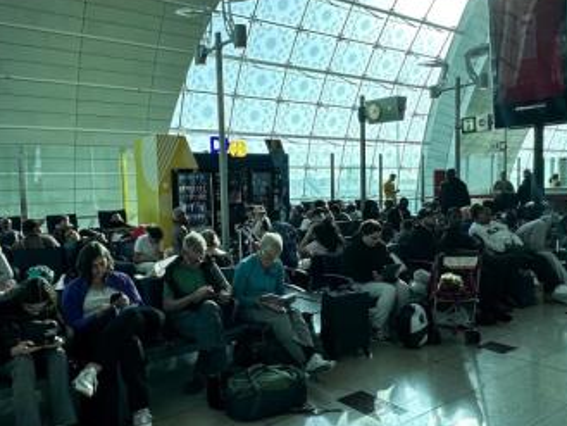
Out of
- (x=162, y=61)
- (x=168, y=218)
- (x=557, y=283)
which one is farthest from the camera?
(x=162, y=61)

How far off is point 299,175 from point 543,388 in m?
16.8

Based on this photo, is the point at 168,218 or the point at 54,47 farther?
the point at 54,47

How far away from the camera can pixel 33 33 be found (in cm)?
1318

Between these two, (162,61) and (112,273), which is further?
(162,61)

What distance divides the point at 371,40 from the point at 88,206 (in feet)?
43.7

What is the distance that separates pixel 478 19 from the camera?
2338 cm

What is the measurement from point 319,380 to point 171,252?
143 inches

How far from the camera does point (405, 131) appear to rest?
25.2 meters

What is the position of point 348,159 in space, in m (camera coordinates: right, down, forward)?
(2.74, -2.34, 22.23)

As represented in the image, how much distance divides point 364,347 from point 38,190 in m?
10.3

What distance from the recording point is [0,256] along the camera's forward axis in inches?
168

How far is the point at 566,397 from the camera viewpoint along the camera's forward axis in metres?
3.65

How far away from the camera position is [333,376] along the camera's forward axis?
12.9ft

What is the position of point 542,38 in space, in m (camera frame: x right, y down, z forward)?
(3.91, -2.68, 8.40)

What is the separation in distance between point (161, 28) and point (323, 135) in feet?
27.4

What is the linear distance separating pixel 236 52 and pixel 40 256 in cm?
1312

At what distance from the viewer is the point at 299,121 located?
65.2ft

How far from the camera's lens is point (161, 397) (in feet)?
11.2

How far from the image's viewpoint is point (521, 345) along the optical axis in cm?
485

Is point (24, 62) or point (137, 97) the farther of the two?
point (137, 97)

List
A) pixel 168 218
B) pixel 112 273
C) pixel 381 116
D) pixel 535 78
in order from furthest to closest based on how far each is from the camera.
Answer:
pixel 381 116
pixel 168 218
pixel 535 78
pixel 112 273

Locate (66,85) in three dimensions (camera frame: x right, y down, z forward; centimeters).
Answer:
(-700, -411, 1445)
